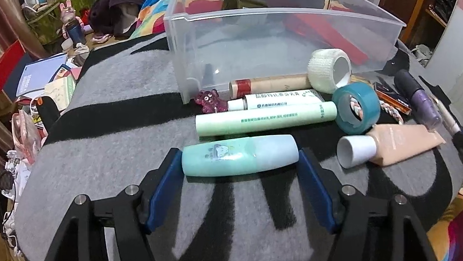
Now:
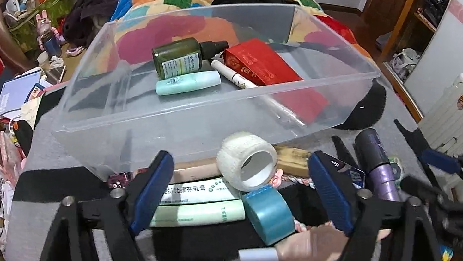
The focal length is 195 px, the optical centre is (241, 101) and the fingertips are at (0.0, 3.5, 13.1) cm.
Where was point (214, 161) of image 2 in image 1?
[301, 76]
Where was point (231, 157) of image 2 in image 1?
[324, 59]
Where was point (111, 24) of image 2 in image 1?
out of view
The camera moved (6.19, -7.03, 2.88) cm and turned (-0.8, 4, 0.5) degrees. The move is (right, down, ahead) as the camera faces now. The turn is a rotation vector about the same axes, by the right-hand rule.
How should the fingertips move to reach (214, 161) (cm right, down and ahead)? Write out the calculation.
Match in image 1: (301, 76)
Lens distortion: small
With the camera's turn undone = (301, 76) rotated by (0.8, -4, -0.5) degrees = (286, 73)
Disparity in y = 73 − 161 = -88 px
Pixels from centre = 73 − 101 = -28 px
Depth = (focal length × move down − pixels from centre × move ahead) / disparity = (195 × (-7.03) − (-28) × 2.88) / (-88) = (-1370.85 − (-80.64)) / (-88) = -1290.21 / (-88) = 14.7 cm
Right of the camera ≈ -2.1 cm
Down from the camera ≈ 4.7 cm
From the fingertips = (right, down, depth) − fingertips = (-2.1, 4.7, 14.7) − (0.0, 3.5, 13.1) = (-2.1, 1.2, 1.6) cm
If I closed now, would that point be between the fingertips? maybe
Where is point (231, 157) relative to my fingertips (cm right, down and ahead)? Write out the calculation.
Match in image 1: (324, 59)
Lens distortion: small
With the camera's turn undone = (324, 59) rotated by (0.8, -4, -0.5) degrees = (308, 57)
Disparity in y = 57 − 157 = -100 px
Pixels from centre = 57 − 101 = -44 px
Depth = (focal length × move down − pixels from centre × move ahead) / disparity = (195 × (-7.03) − (-44) × 2.88) / (-100) = (-1370.85 − (-126.72)) / (-100) = -1244.13 / (-100) = 12.4 cm
Right of the camera = (x − centre x) × depth / focal length = (231 − 241) × 12.4 / 195 = -0.6 cm
Down from the camera = (y − centre y) × depth / focal length = (157 − 101) × 12.4 / 195 = 3.6 cm
From the fingertips = (right, down, depth) − fingertips = (-0.6, 3.6, 12.4) − (0.0, 3.5, 13.1) = (-0.6, 0.1, -0.7) cm
If I closed now, would that point be between the fingertips? yes
